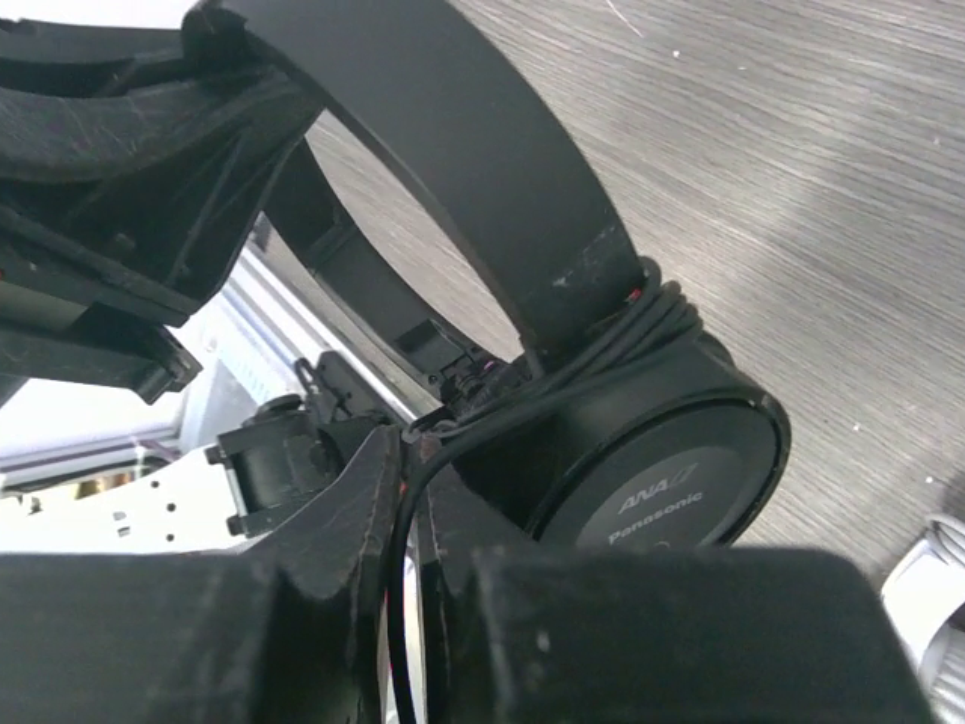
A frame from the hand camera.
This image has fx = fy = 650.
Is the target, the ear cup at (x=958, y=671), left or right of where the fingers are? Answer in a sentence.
With the gripper as reference, the ear cup at (x=958, y=671) sits to the right.
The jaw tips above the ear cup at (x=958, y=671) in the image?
Yes.
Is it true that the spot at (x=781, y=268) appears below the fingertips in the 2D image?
No.
